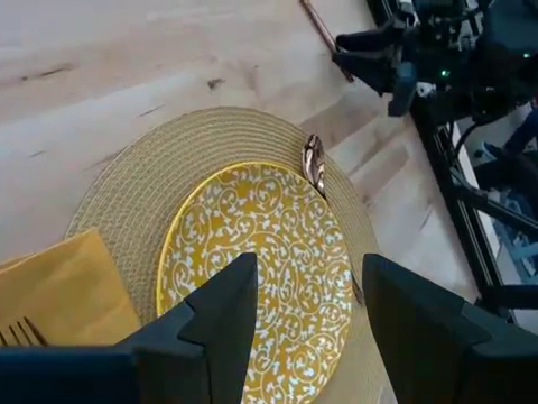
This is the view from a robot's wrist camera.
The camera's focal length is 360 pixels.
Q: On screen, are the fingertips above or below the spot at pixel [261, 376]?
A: The fingertips appear above the spot at pixel [261, 376] in the frame.
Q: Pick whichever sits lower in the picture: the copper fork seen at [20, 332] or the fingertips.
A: In the picture, the copper fork seen at [20, 332] appears lower than the fingertips.
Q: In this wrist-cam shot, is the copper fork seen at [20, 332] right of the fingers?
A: no
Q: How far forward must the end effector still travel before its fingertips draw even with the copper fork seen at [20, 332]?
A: The copper fork seen at [20, 332] is 66 mm ahead.
